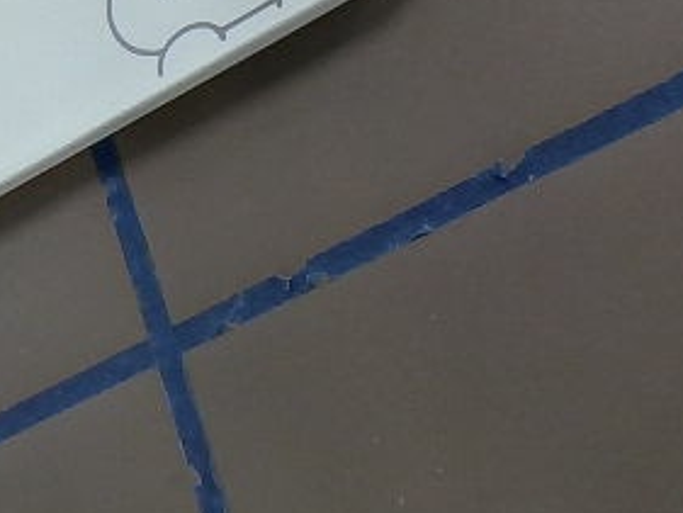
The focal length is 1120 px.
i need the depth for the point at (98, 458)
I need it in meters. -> Maybe 0.395 m.
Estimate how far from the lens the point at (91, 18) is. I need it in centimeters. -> Around 41.8 cm.
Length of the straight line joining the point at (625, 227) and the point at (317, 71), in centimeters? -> Roughly 11.8 cm in a straight line.
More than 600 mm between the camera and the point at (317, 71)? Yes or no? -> no
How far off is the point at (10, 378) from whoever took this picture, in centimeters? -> About 41.7 cm.
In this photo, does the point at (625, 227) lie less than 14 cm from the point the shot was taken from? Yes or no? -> no
